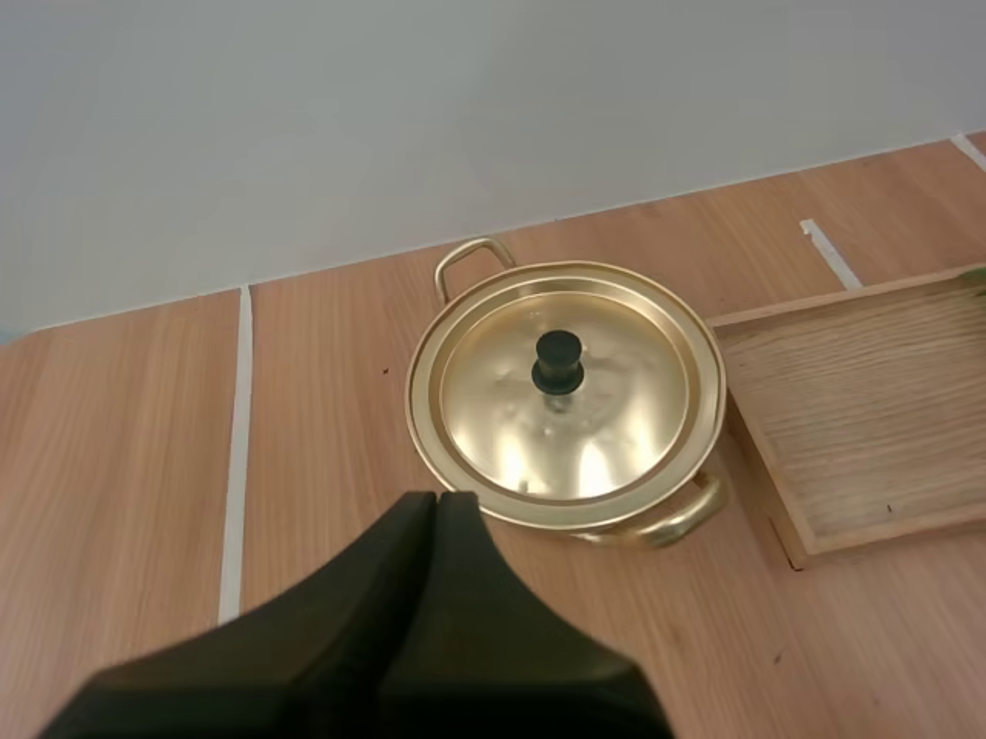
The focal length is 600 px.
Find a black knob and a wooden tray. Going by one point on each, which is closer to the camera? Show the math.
Black knob: pixel (556, 373), depth ≈ 29.9 cm
Wooden tray: pixel (857, 388), depth ≈ 37.2 cm
Depths: 29.9 < 37.2
Closer: black knob
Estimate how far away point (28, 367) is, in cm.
46.0
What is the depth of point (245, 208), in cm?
43.0
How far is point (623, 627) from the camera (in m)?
0.315
